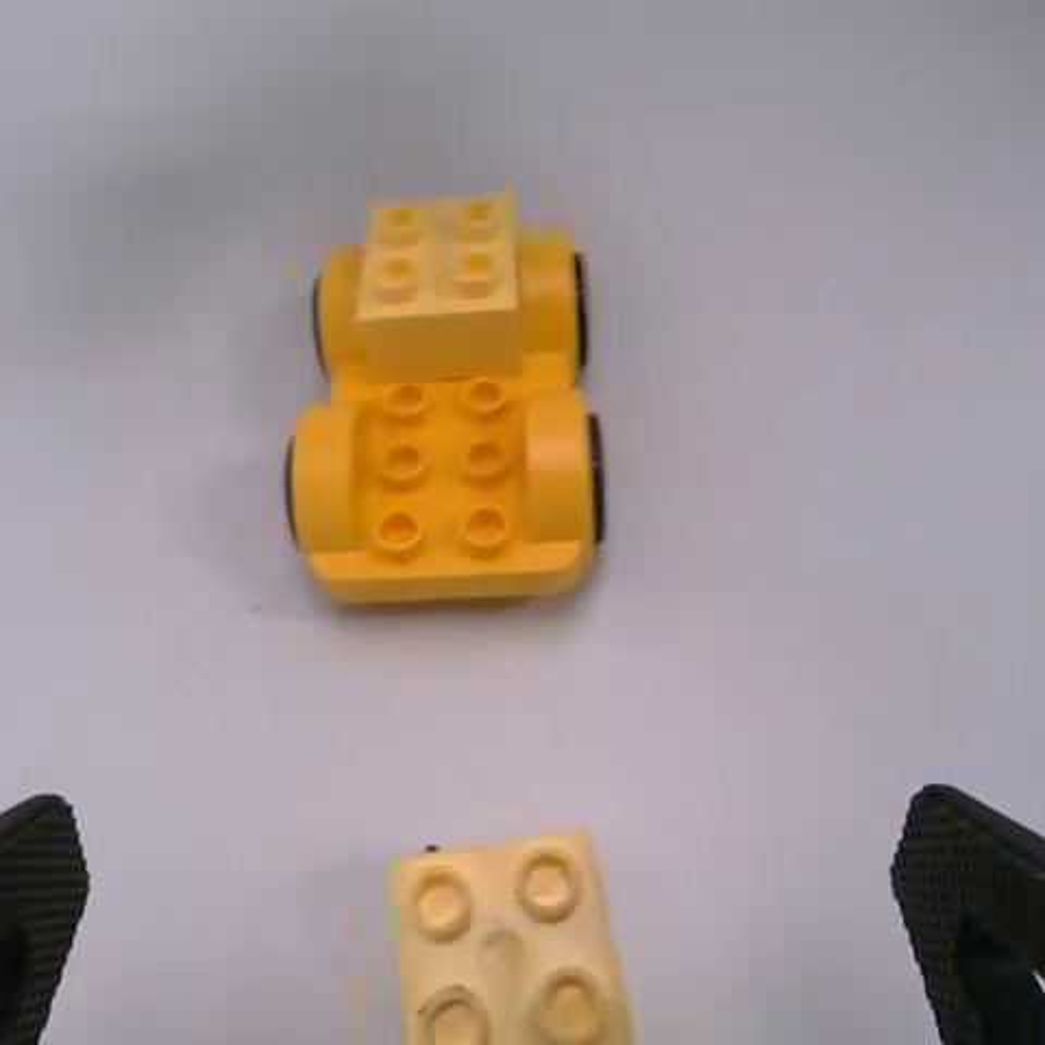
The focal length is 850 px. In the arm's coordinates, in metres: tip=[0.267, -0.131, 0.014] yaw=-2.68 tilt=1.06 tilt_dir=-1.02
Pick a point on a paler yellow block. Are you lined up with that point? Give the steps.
Paler yellow block: at (506, 952)
Going straight down, the gripper lands at: (527, 899)
Gap right in the picture ~ -0.004 m
Gap up in the picture ~ -0.007 m
Picture right, in the arm's axes = (cos(yaw), sin(yaw)) = (cos(-2.68), sin(-2.68)) = (-0.895, -0.445)
Picture up, in the arm's axes = (-sin(yaw), cos(yaw)) = (0.445, -0.895)
Move = gap right * picture right + gap up * picture up = -0.004 * (-0.895, -0.445) + (-0.007) * (0.445, -0.895) = (0.000, 0.008) m
Goal = tip + move = (0.267, -0.131) + (0.000, 0.008) = (0.267, -0.123) m
Length of the move = sqrt(0.000**2 + 0.008**2) = 0.008 m
Lined up (within 0.02 m)? 0.008 < 0.02, so yes
